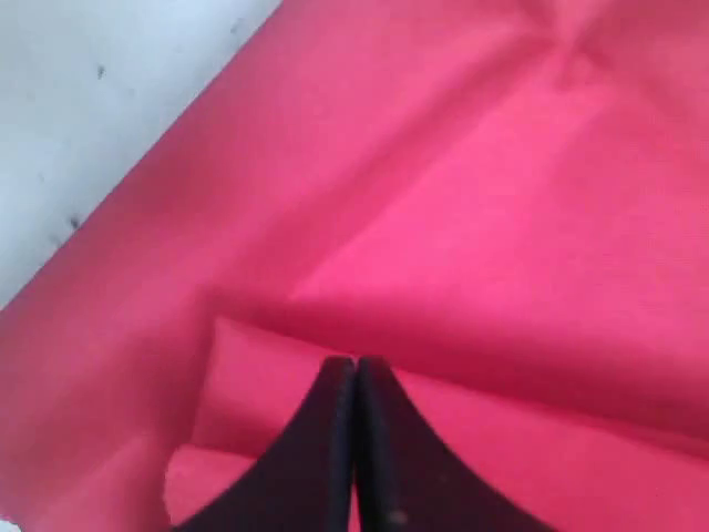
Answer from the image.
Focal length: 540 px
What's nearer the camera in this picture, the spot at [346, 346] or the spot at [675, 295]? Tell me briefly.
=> Looks like the spot at [675, 295].
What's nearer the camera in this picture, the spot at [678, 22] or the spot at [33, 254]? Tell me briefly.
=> Looks like the spot at [678, 22].
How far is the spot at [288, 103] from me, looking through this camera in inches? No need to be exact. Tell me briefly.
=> Roughly 9 inches from the viewpoint.
